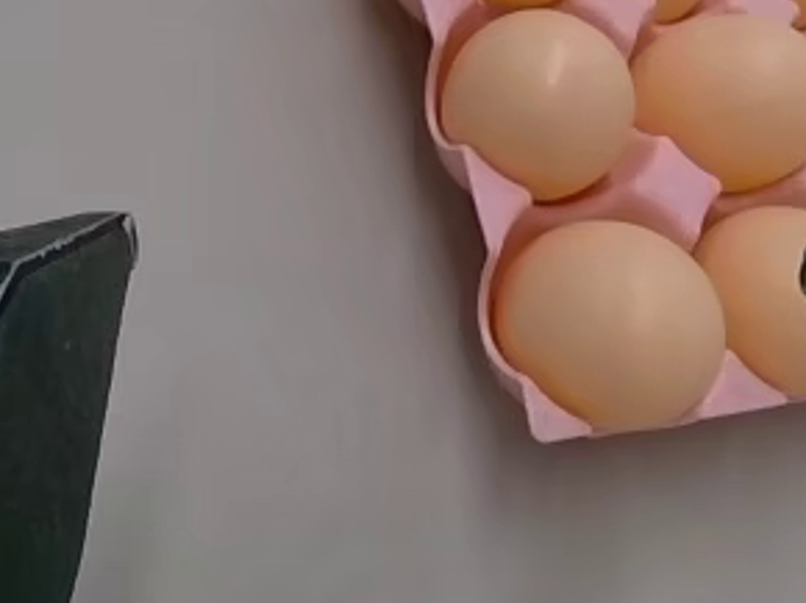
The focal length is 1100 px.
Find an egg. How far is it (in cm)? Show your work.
Position in the image: (610, 312)
Edges: (514, 256), (711, 387)
Span in pixels = sqrt((711 - 514)^2 + (387 - 256)^2) = 237 px
Actual span: about 4.3 cm
Distance from the camera = focal length * actual span / span in pixels = 1100 * 4.3 / 237 = 20.0 cm
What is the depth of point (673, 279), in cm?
20.2
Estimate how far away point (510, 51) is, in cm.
21.6
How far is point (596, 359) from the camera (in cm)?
19.6
